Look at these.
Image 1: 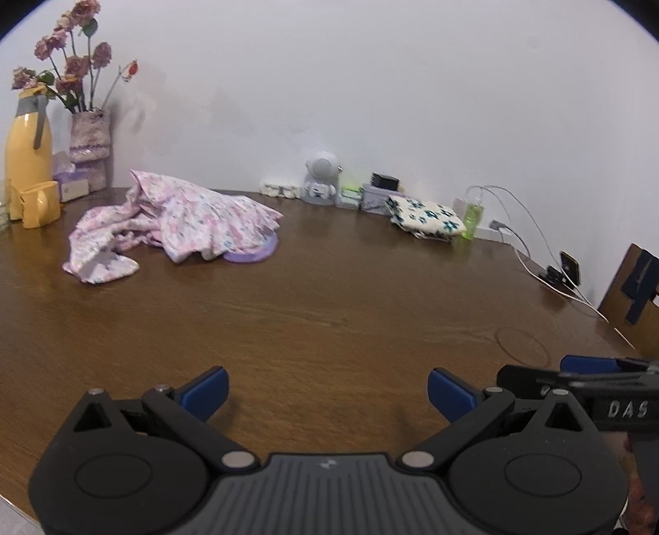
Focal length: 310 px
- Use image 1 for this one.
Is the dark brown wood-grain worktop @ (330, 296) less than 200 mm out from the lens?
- no
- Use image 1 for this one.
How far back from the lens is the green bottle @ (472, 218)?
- 683 mm
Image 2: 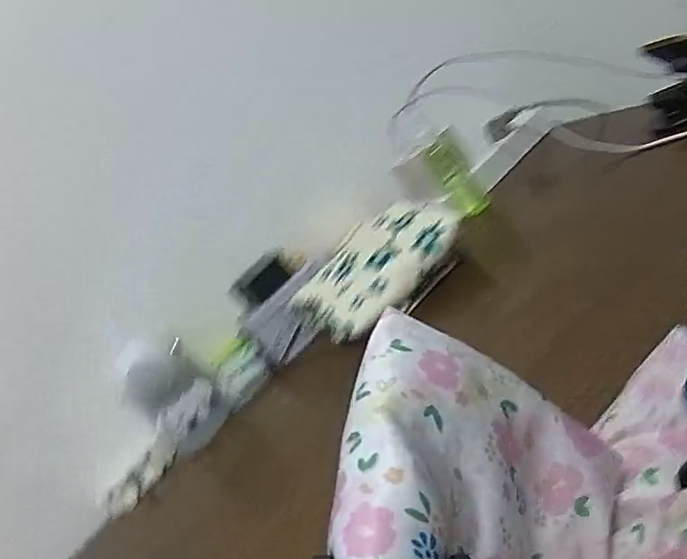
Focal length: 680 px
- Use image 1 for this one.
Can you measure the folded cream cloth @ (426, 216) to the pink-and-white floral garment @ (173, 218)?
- 473 mm
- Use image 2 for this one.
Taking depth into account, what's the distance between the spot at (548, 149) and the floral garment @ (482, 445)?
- 618 mm
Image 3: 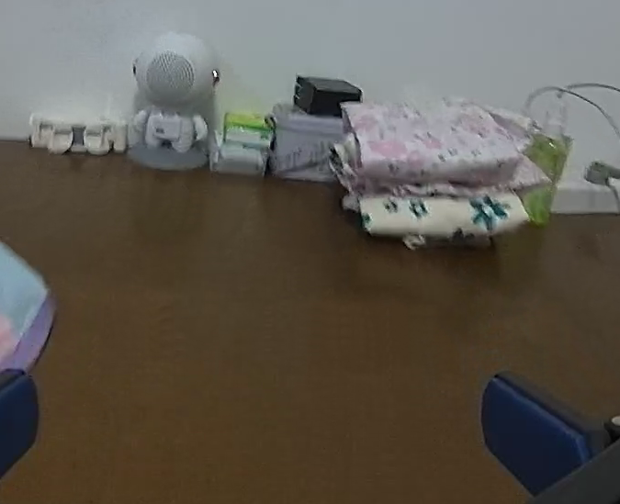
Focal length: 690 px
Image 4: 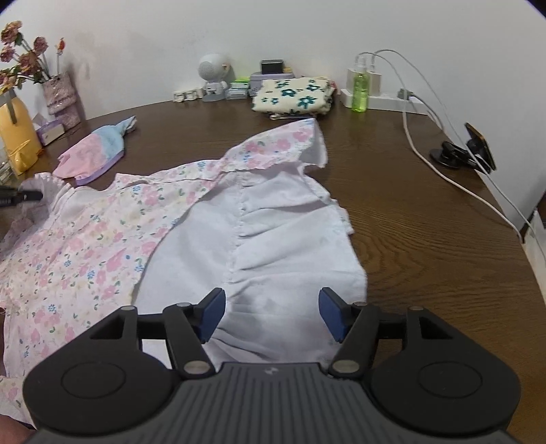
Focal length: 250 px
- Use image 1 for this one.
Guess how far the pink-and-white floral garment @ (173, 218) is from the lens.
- 355 mm
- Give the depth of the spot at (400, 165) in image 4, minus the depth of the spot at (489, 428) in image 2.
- 138 mm
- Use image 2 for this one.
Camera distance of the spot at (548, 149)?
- 736 mm
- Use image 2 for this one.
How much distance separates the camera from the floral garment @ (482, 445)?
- 181 mm
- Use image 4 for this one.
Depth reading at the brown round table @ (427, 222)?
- 243 mm
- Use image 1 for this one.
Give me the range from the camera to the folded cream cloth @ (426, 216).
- 593 mm
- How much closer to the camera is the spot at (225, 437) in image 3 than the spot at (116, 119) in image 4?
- 314 mm
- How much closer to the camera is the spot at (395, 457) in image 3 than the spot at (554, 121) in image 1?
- 342 mm
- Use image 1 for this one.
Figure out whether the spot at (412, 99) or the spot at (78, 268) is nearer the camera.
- the spot at (78, 268)
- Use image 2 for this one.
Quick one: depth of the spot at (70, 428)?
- 729 mm
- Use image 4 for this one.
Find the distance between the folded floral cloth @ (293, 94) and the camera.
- 427 mm
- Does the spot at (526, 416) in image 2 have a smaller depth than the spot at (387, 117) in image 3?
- yes
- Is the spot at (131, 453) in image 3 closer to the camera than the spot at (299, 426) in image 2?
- yes
